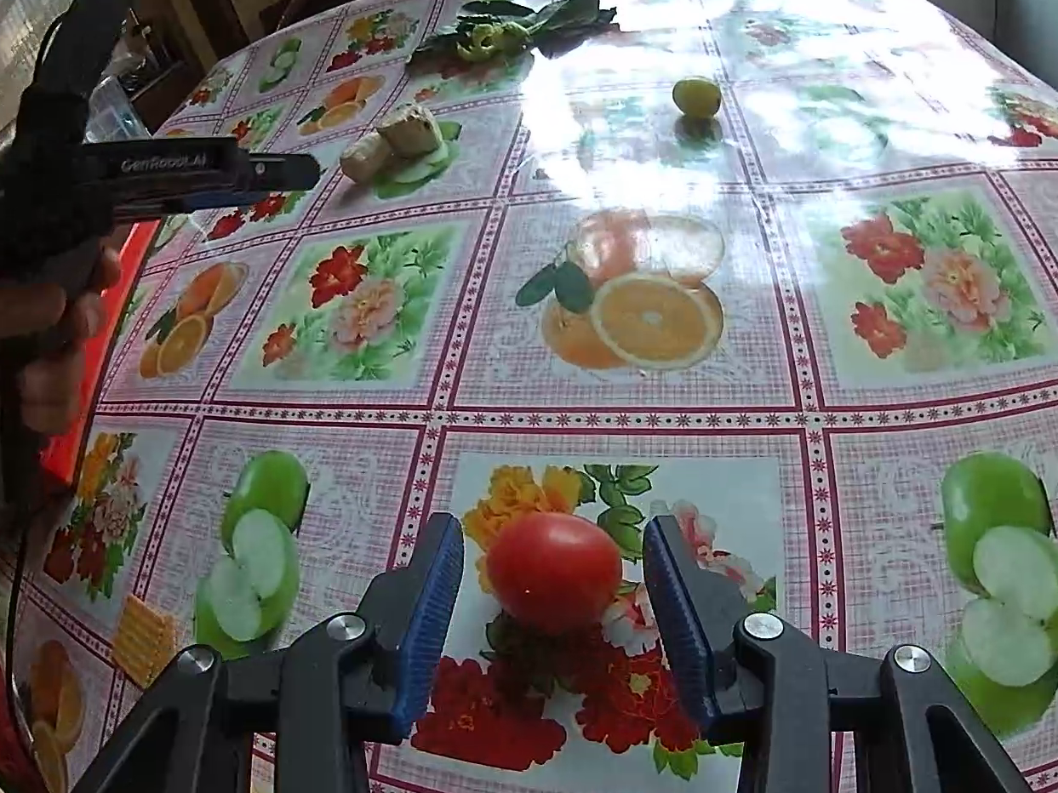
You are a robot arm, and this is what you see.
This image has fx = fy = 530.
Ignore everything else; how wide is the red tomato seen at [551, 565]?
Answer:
3.2 cm.
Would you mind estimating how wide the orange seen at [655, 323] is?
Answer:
4.8 cm.
